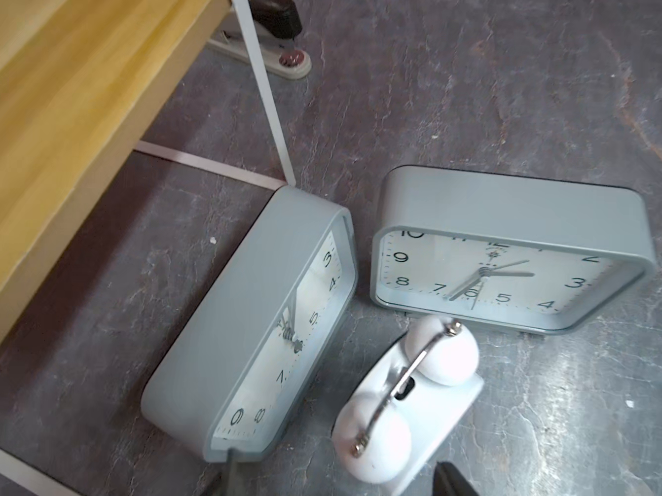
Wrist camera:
Does moving the gripper forward 0.09m result in the fingertips stopping short of the grey casing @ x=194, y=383? No.
From the viewpoint of the camera, is the grey clock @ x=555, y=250 to the right or left of the grey casing? Right.
Is 0.06m of forward travel too little to carry the fingertips to the point where they line up with the grey clock? Yes.
To get to the grey clock, does the grey casing need to travel up or down in the frame? Up.
